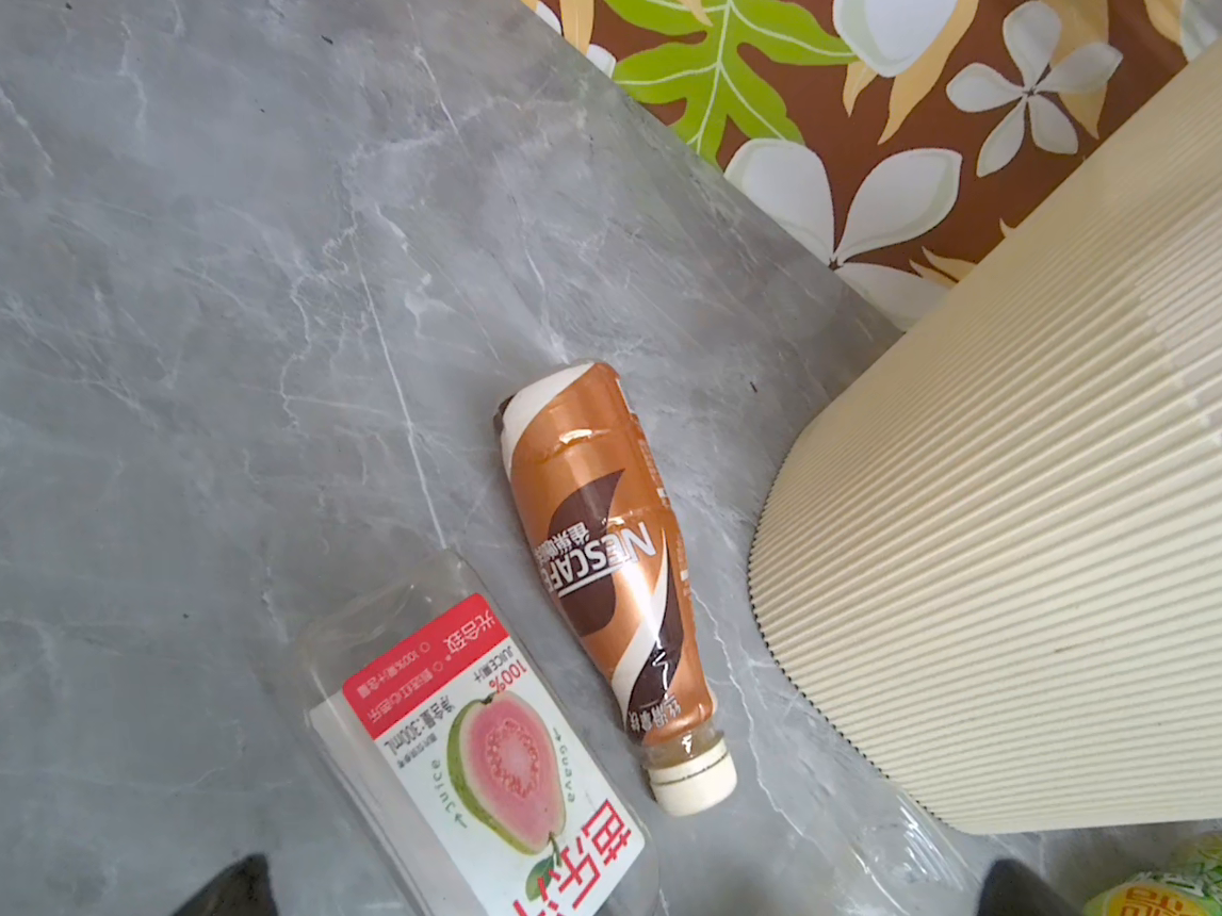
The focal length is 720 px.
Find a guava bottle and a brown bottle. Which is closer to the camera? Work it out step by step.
Guava bottle: pixel (512, 839), depth ≈ 20.2 cm
Brown bottle: pixel (576, 458), depth ≈ 26.5 cm
Comparison: 20.2 < 26.5
Closer to the camera: guava bottle
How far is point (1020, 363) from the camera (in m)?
0.249
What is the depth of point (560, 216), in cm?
41.3
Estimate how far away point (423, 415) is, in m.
0.305
